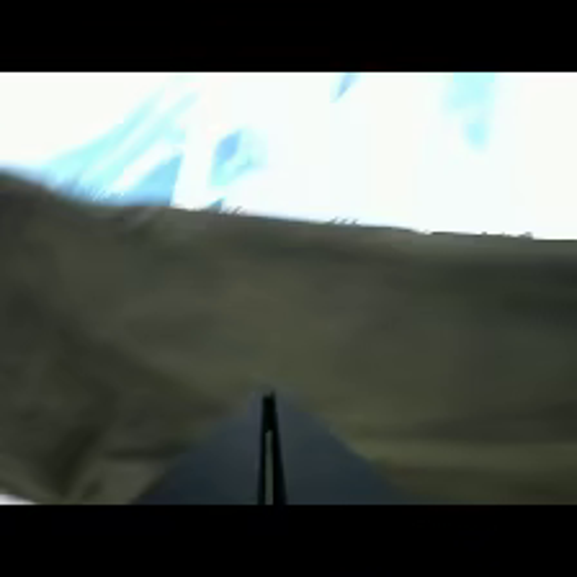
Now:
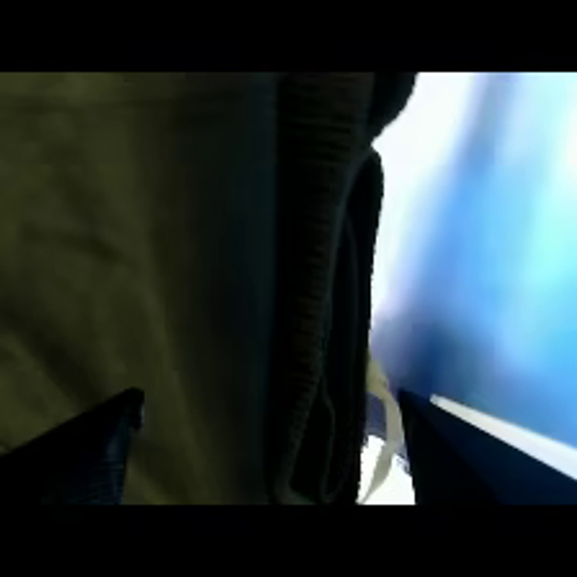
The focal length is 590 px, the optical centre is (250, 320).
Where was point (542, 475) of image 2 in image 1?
on the gripper
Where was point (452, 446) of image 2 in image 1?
on the gripper
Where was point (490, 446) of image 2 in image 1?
on the gripper
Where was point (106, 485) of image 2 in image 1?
on the gripper
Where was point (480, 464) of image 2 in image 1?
on the gripper
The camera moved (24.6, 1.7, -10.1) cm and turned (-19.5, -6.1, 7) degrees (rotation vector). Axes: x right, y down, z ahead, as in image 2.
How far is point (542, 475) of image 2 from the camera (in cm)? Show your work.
In image 1: it moves with the camera, so can't triangulate
Depth: about 11.3 cm
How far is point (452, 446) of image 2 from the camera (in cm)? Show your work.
In image 1: it moves with the camera, so can't triangulate
Depth: about 12.9 cm
